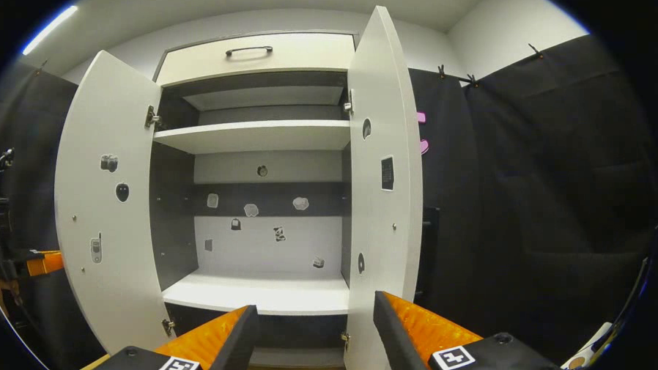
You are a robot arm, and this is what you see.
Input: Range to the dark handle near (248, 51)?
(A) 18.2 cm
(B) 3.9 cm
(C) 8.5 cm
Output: A
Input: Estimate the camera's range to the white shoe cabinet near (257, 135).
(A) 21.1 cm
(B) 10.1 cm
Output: A
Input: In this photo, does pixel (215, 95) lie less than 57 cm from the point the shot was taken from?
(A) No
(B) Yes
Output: B
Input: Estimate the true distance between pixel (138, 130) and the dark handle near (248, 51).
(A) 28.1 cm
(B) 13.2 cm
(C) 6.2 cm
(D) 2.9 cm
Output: B
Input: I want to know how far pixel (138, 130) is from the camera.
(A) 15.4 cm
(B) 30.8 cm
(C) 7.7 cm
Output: A
